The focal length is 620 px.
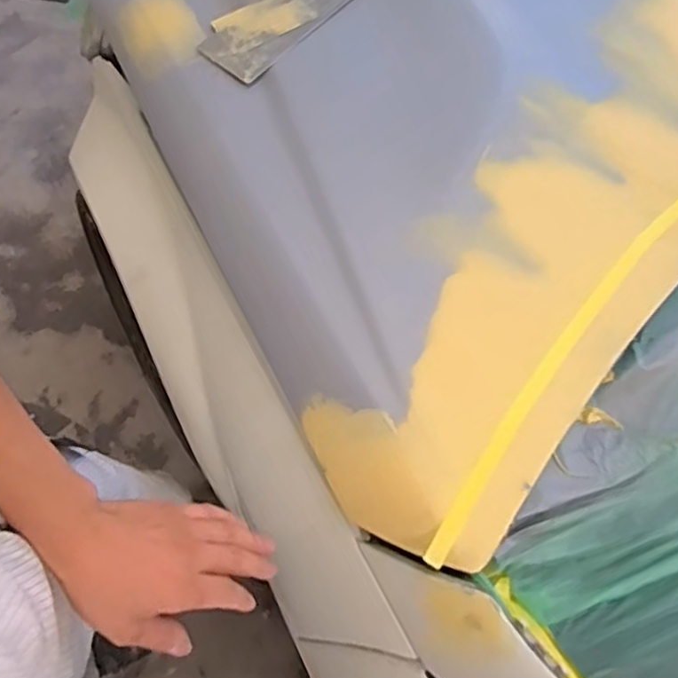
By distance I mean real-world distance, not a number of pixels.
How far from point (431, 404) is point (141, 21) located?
600 millimetres

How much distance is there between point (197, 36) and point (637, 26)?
21.78 inches

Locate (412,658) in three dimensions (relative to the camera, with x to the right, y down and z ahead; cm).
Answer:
(6.0, 27.5, 61.3)

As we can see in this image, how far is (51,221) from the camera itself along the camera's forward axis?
4.816 ft

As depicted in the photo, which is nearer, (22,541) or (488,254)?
(22,541)

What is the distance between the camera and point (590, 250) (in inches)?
25.84

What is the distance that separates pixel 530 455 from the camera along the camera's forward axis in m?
0.59

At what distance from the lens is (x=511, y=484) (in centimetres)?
58.1

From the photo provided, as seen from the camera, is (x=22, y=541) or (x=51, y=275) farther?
(x=51, y=275)

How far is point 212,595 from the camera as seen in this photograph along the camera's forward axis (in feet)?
1.59

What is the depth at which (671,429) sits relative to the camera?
2.060 feet

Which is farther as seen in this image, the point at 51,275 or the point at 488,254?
the point at 51,275

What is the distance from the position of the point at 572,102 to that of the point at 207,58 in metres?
0.43

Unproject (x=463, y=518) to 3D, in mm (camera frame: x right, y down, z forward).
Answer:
(102, 146, 570)

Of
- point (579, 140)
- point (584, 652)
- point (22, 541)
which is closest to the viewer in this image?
point (22, 541)

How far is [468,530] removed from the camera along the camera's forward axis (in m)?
0.57

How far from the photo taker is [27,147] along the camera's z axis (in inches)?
60.13

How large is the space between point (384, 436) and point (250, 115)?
39.7 centimetres

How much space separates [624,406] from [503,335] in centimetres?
13.5

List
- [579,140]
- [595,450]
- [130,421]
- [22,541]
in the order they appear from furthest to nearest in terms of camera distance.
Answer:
[130,421] → [579,140] → [595,450] → [22,541]

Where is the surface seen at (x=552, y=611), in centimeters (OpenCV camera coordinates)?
(16.8, 21.3, 56.4)

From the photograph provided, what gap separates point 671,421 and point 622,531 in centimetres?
11.9

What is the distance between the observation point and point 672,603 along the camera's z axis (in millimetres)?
547
